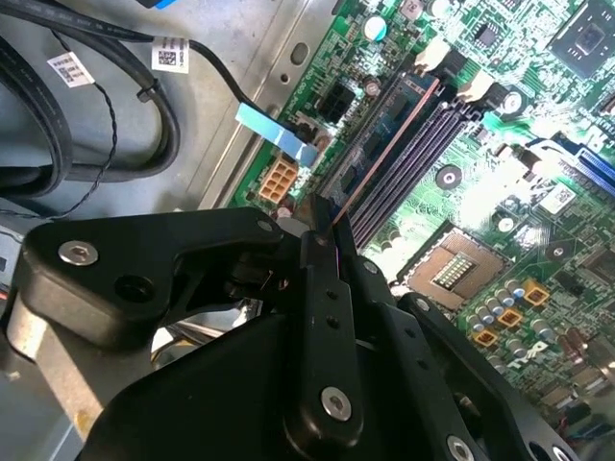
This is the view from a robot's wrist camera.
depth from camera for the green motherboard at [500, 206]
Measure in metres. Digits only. 0.181
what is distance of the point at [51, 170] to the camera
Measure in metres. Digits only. 0.166
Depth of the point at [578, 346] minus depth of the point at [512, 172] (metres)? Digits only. 0.043
